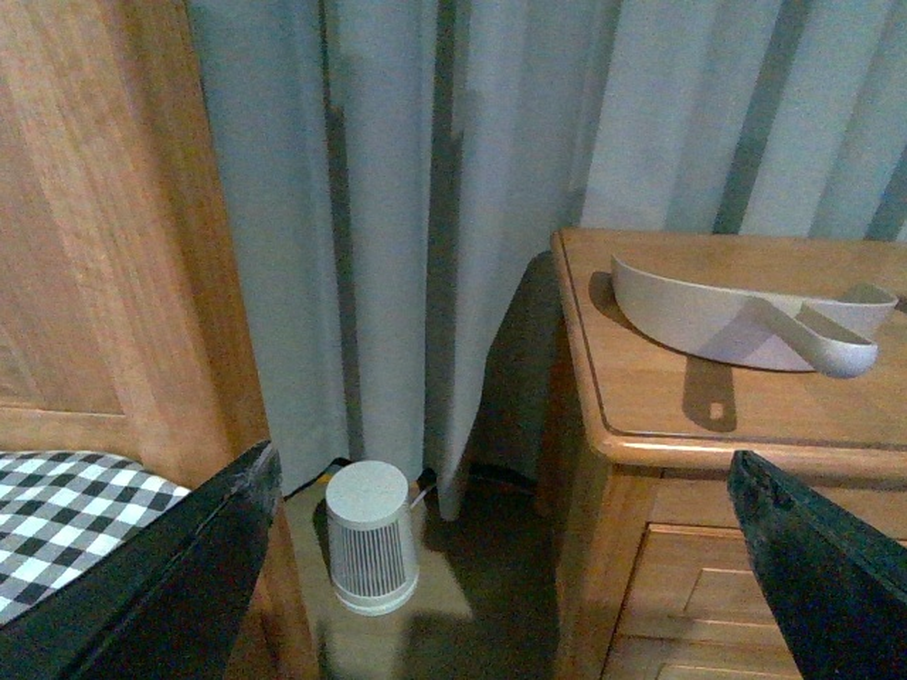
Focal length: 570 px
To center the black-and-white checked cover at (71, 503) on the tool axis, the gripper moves 229 millimeters to the left and 171 millimeters down.
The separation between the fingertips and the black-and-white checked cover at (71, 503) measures 327 millimeters.
